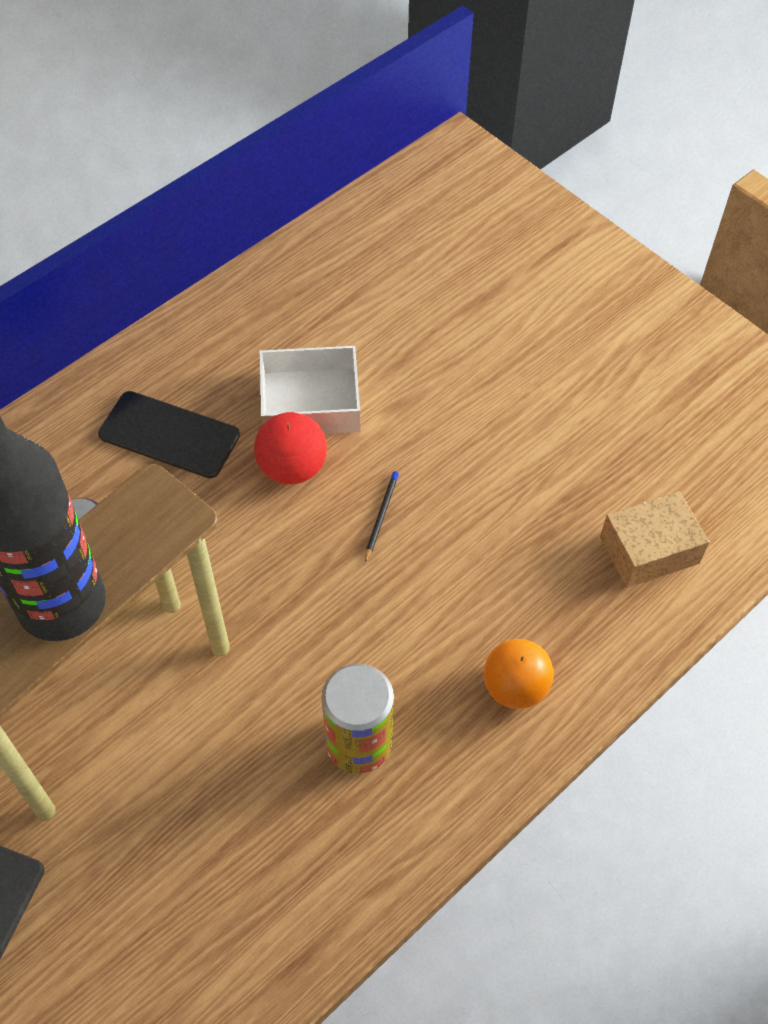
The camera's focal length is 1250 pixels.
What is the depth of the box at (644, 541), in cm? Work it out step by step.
Actual size ~ 9.8 cm
Edge pixels: (609, 554), (698, 524)
Size in the image = sqrt((698 - 609)**2 + (554 - 524)**2) = 94 px
Distance from the camera = focal length * actual size / size in the image = 1250 * 9.8 / 94 = 130.3 cm
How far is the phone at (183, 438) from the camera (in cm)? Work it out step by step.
Actual size ~ 15.1 cm
Edge pixels: (110, 413), (228, 454)
Size in the image = sqrt((228 - 110)**2 + (454 - 413)**2) = 125 px
Distance from the camera = focal length * actual size / size in the image = 1250 * 15.1 / 125 = 151.0 cm
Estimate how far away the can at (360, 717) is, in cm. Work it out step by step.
Actual size ~ 6.2 cm
Edge pixels: (324, 721), (392, 715)
Size in the image = sqrt((392 - 324)**2 + (721 - 715)**2) = 68 px
Distance from the camera = focal length * actual size / size in the image = 1250 * 6.2 / 68 = 114.0 cm
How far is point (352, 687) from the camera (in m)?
1.149
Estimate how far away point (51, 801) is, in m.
1.201
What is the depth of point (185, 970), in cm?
113.6
